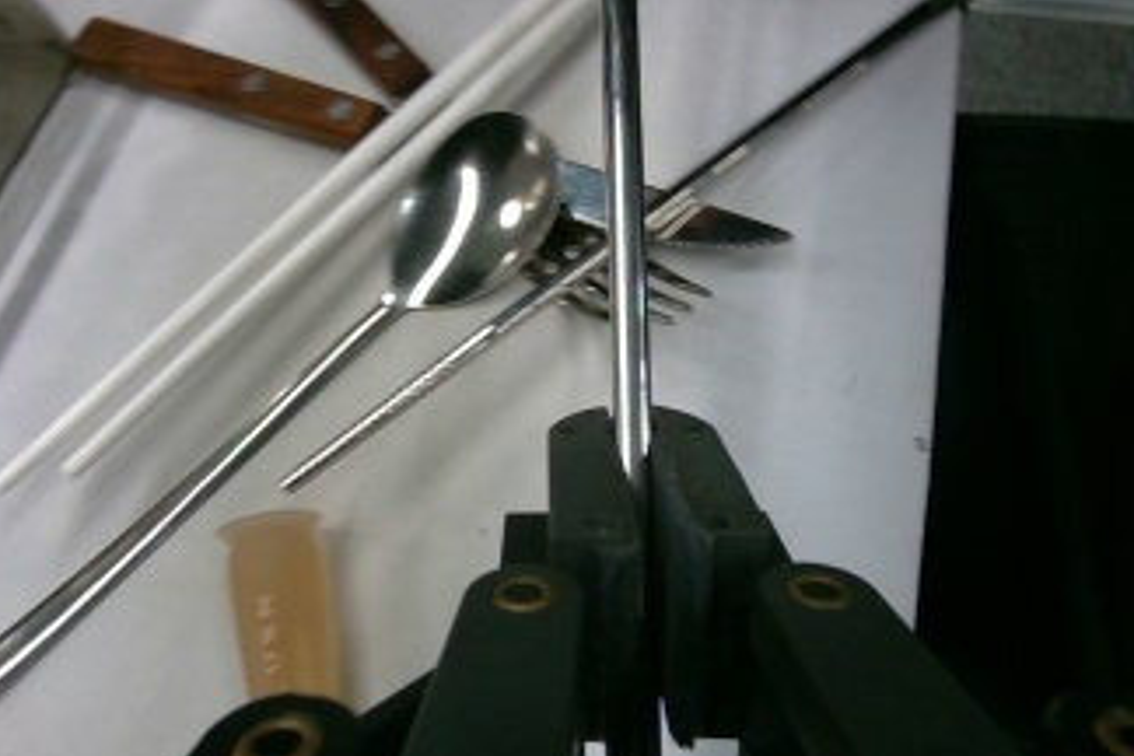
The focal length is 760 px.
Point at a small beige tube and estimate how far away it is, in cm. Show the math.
Pixel: (278, 554)
Endpoints: (235, 618), (331, 602)
Size in pixels = √((331 − 235)² + (618 − 602)²) = 97 px
True size ≈ 1.8 cm
Distance from the camera = focal length × true size ÷ size in pixels = 760 × 1.8 ÷ 97 = 14.1 cm
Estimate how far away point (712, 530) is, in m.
0.078
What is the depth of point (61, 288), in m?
0.195
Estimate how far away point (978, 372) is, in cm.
22.6
